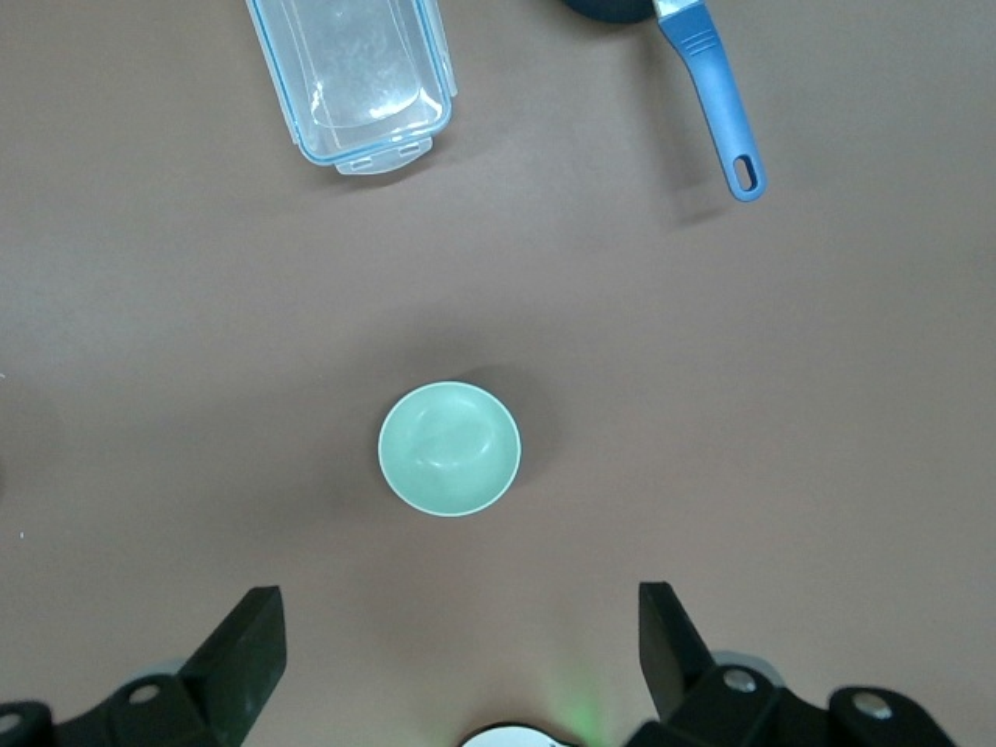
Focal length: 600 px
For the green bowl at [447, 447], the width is 13.5 cm.
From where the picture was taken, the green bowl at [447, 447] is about 61.4 cm away.
